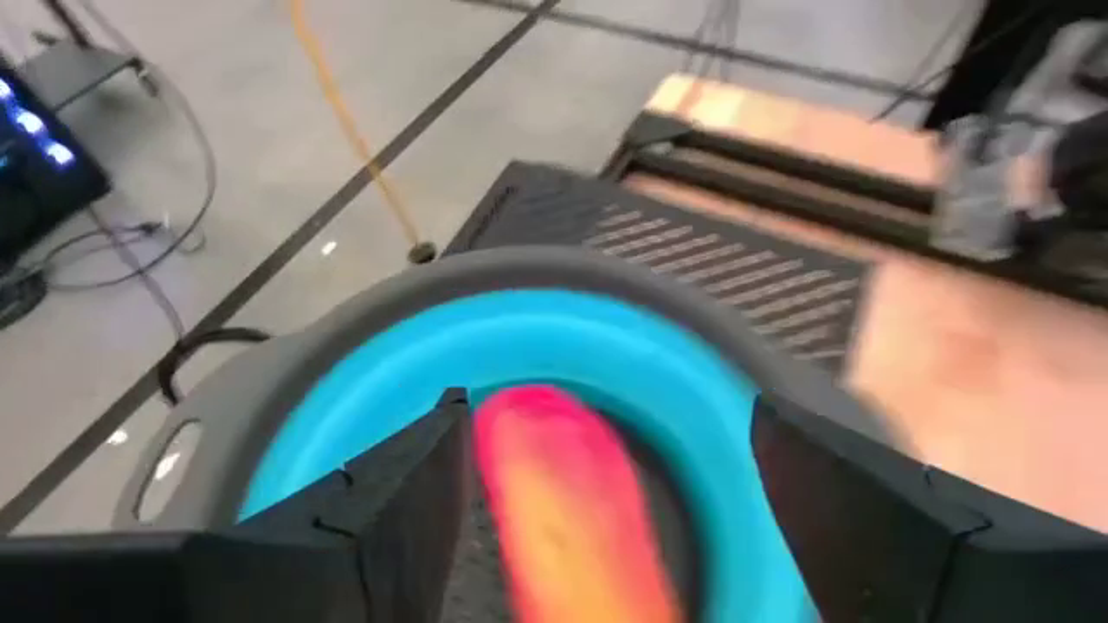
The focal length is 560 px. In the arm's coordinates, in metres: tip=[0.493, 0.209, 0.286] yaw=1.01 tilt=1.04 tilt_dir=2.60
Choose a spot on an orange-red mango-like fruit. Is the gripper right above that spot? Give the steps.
Orange-red mango-like fruit: pixel (553, 494)
Where the gripper would land: (603, 554)
Gap right in the picture ≈ -0.016 m
Gap up in the picture ≈ 0.020 m
Picture right, in the arm's axes = (cos(yaw), sin(yaw)) = (cos(1.01), sin(1.01)) = (0.532, 0.847)
Picture up, in the arm's axes = (-sin(yaw), cos(yaw)) = (-0.847, 0.532)
Move = gap right · picture right + gap up · picture up = -0.016 · (0.532, 0.847) + 0.020 · (-0.847, 0.532) = (-0.025, -0.003) m
Goal = tip + move = (0.493, 0.209) + (-0.025, -0.003) = (0.468, 0.206) m
Length of the move = √((-0.025)² + (-0.003)²) = 0.025 m
Lined up (within 0.02 m)? 0.025 ≥ 0.02, so no
